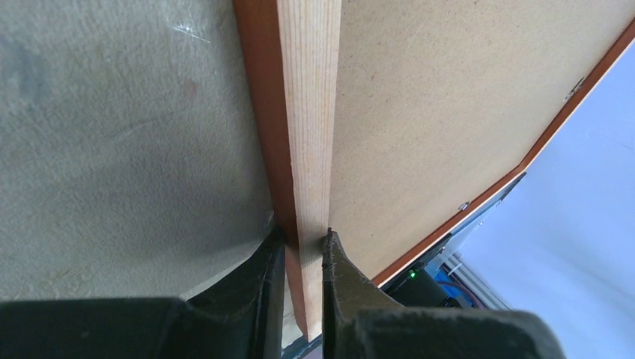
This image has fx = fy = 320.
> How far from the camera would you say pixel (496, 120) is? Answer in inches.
8.4
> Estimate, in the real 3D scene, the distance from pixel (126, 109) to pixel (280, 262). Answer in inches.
2.3
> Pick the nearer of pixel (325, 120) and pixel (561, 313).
pixel (325, 120)
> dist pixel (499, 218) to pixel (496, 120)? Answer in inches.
19.8
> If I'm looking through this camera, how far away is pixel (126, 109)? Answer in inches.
2.7
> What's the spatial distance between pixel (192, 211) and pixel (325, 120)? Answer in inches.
2.0
